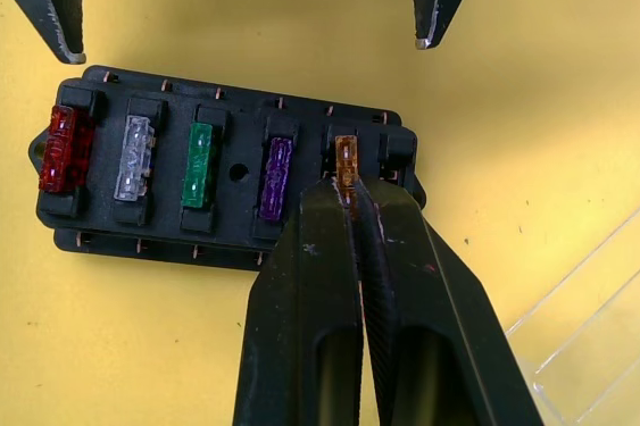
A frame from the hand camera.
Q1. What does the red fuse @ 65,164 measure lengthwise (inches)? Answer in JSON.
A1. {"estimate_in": 0.8}

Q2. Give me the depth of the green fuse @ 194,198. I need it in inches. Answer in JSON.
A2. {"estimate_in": 4.3}

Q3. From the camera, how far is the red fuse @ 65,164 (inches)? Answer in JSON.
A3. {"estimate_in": 4.2}

